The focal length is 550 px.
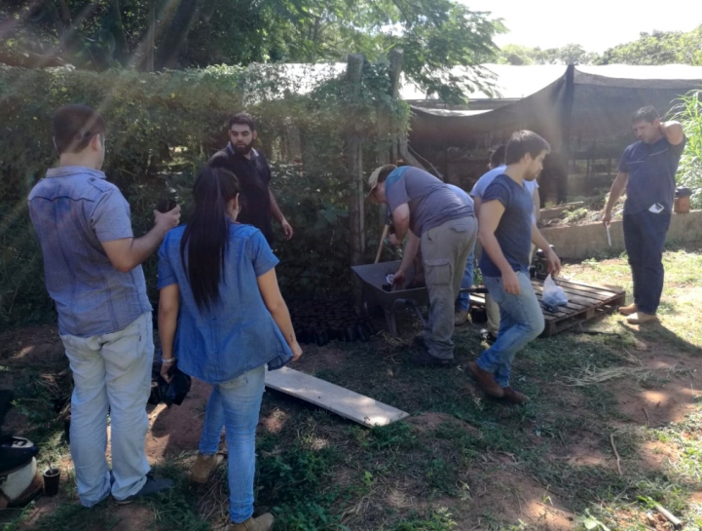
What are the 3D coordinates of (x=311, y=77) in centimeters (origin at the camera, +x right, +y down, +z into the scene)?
(-41, -195, 574)

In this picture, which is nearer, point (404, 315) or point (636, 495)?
point (636, 495)

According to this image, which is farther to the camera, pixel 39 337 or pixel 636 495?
pixel 39 337

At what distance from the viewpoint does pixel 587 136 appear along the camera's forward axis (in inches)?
458

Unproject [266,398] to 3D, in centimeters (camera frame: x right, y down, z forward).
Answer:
(-63, 98, 408)

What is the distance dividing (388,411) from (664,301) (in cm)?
402

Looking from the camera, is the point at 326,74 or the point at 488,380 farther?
the point at 326,74

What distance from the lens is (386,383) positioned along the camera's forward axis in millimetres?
4340

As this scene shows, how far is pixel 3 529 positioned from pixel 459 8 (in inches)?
320

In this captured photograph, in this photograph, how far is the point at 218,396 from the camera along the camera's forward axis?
9.41 feet

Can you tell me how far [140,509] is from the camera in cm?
277

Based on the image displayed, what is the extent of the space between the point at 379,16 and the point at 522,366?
7.40m

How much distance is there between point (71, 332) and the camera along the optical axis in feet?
8.41

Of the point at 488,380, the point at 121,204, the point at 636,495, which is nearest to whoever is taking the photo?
the point at 121,204

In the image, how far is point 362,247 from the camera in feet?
19.3

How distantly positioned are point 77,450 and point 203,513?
2.31 feet

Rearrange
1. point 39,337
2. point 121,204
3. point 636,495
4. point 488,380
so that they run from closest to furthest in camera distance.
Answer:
point 121,204 < point 636,495 < point 488,380 < point 39,337

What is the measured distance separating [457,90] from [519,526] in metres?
5.95

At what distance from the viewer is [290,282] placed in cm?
611

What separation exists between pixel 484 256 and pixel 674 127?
277 cm

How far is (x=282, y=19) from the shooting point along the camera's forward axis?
1105cm

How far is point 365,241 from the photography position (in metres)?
5.99

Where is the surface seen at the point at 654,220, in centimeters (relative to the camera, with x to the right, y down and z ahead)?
(290, -43, 528)
